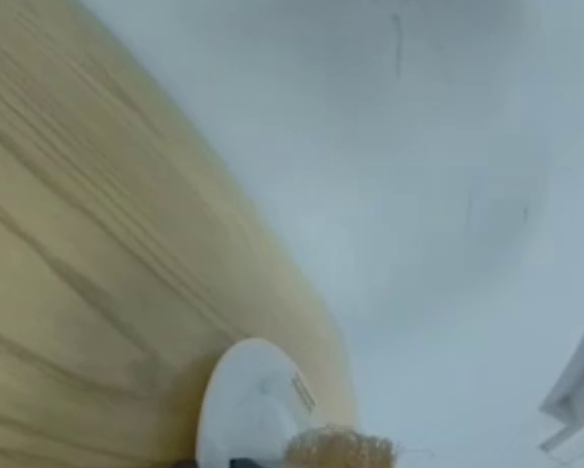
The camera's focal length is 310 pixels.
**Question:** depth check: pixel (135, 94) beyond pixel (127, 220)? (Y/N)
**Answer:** Y

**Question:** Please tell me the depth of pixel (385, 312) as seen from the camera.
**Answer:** I'd say 0.525 m.

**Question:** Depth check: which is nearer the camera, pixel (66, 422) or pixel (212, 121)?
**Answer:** Looks like pixel (66, 422).

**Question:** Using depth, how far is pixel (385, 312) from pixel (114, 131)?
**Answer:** My estimate is 0.489 m.

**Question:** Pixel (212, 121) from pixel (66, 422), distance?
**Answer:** Looks like 0.288 m.

